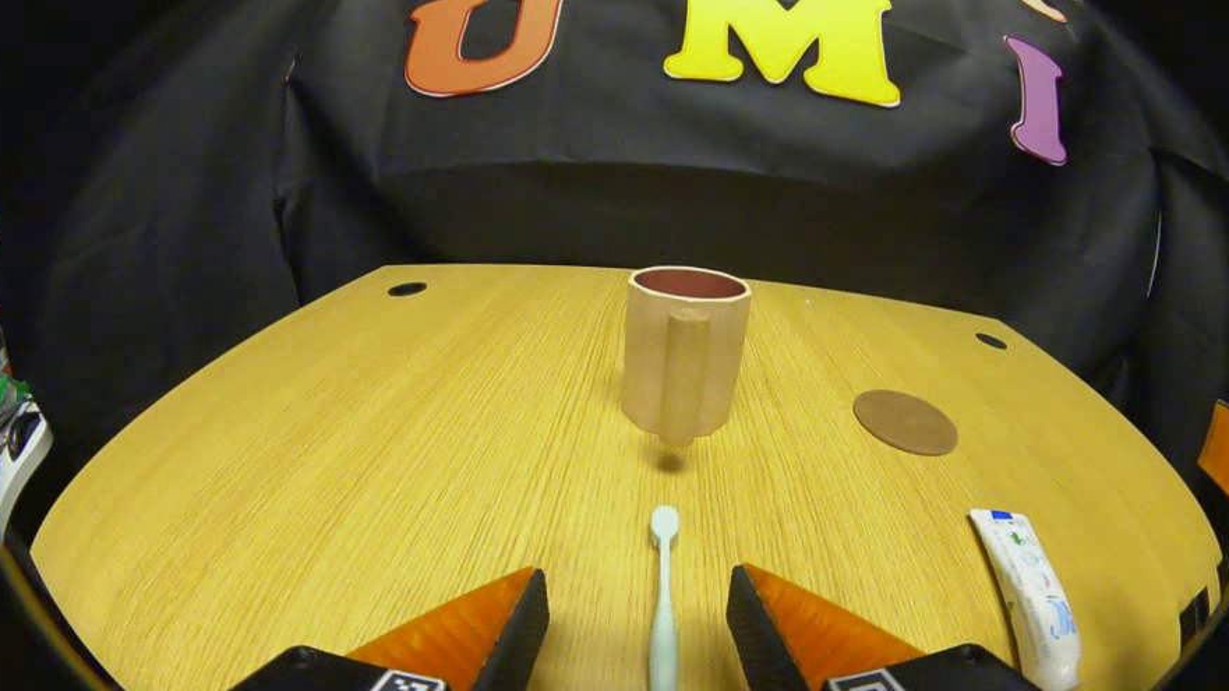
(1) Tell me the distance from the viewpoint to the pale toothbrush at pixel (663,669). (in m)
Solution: Its depth is about 0.136m.
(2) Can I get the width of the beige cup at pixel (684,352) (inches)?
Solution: 2.6in, roughly.
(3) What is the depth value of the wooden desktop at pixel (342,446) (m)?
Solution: The depth is 0.237m.
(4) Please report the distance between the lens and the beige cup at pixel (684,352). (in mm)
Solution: The camera is 204mm from the beige cup at pixel (684,352).
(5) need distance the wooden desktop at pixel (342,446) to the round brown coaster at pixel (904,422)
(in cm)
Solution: Straight line: 39.5cm.
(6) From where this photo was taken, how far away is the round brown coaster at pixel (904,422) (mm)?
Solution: Around 297mm.
